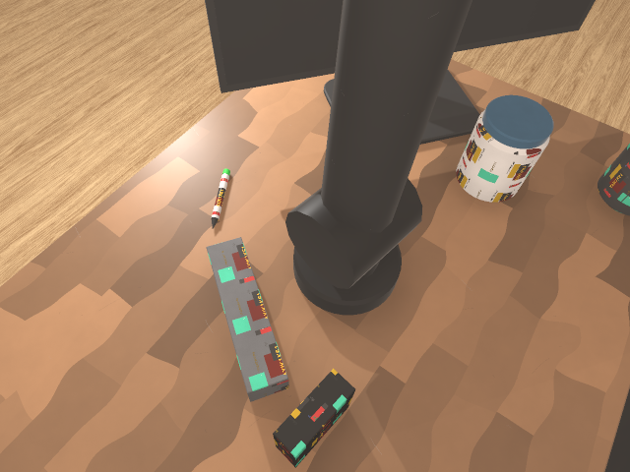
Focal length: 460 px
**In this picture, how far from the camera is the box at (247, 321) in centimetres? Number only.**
49.2

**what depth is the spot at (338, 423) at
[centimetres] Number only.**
47.4

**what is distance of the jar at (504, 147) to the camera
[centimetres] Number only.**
55.3

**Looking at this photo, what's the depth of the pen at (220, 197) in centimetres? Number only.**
61.5

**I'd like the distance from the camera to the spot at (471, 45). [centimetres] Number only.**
66.8

